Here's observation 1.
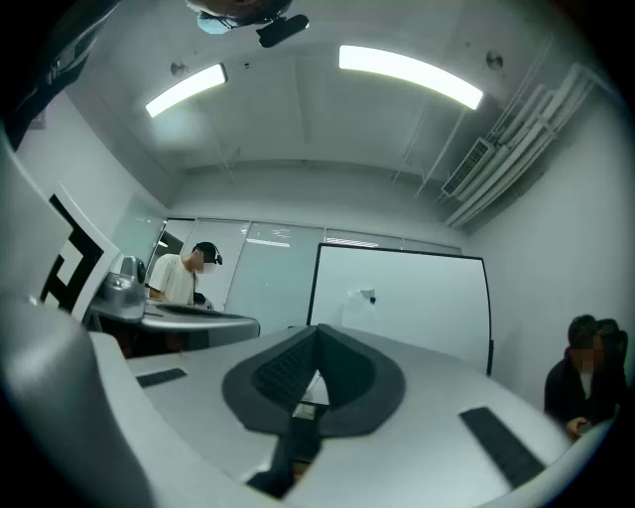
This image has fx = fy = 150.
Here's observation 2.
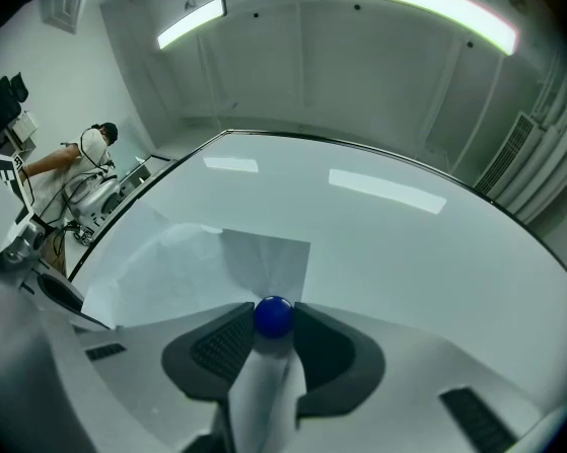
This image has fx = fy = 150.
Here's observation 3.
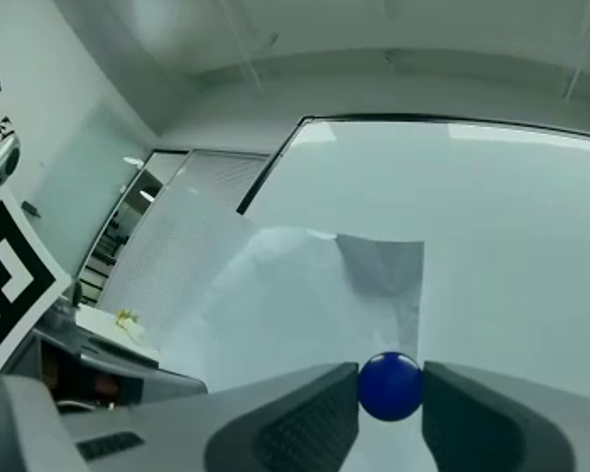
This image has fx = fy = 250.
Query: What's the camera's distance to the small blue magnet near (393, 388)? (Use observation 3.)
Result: Approx. 0.09 m
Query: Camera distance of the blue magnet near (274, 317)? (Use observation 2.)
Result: Approx. 0.10 m
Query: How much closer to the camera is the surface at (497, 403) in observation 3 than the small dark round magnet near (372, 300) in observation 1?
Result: 0.68 m
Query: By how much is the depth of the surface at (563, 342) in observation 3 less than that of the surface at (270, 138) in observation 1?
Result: 1.67 m
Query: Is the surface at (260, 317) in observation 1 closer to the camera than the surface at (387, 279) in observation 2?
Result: No
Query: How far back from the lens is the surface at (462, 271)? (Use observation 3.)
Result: Approx. 0.21 m
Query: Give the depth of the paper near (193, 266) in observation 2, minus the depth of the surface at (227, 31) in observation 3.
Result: -2.07 m
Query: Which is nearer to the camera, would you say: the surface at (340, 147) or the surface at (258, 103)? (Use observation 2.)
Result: The surface at (340, 147)
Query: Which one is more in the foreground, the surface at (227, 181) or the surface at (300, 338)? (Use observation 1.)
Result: The surface at (300, 338)
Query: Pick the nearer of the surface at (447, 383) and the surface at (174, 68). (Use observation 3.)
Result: The surface at (447, 383)
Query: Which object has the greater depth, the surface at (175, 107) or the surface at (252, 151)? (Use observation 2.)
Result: The surface at (175, 107)
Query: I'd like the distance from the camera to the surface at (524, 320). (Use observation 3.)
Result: Approx. 0.15 m
